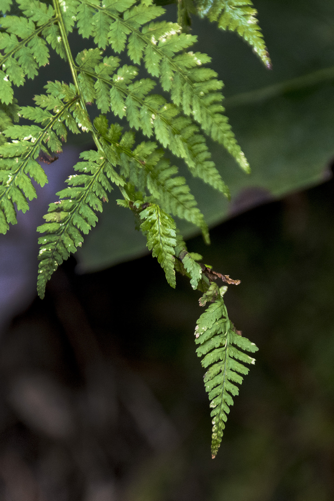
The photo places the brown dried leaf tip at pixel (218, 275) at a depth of 148 mm.
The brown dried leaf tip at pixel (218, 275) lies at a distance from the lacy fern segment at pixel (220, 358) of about 30 mm.
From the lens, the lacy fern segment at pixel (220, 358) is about 146 mm away.
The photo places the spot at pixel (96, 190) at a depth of 150 mm.
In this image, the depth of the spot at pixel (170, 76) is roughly 149 mm.
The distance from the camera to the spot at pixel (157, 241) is 141 mm.
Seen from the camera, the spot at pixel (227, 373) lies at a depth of 145 mm.
